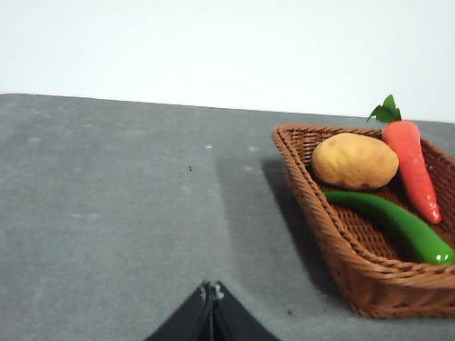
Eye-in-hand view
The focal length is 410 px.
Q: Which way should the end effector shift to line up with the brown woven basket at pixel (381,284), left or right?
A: right
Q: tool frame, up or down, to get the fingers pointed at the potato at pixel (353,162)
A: down
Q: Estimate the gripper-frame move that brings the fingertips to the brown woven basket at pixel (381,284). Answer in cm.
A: 11.1 centimetres right; 6.6 centimetres down; 12.0 centimetres forward
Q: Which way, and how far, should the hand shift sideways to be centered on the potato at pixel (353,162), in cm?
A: 15.3 centimetres right
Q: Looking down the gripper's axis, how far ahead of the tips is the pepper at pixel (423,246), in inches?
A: about 7.3 inches
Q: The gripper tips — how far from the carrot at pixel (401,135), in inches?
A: about 16.3 inches
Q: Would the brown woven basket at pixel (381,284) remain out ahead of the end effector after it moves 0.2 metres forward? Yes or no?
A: no
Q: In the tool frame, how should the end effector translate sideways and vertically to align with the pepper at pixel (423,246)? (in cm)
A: 17.1 centimetres right; 6.9 centimetres down
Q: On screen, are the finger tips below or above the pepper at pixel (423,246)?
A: below
